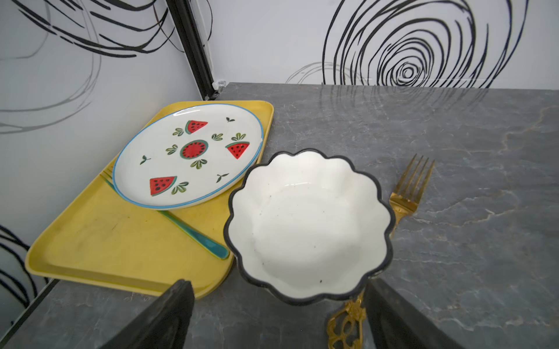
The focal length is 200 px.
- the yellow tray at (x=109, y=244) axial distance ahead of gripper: 10 cm
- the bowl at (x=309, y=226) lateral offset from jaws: 3 cm right
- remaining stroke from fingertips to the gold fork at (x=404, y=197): 12 cm
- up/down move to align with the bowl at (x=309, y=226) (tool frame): 4 cm down
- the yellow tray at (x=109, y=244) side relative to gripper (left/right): left
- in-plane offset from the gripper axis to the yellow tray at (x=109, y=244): 18 cm left; 7 cm down
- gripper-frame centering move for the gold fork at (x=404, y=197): 14 cm right; 3 cm down
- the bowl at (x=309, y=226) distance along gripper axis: 9 cm
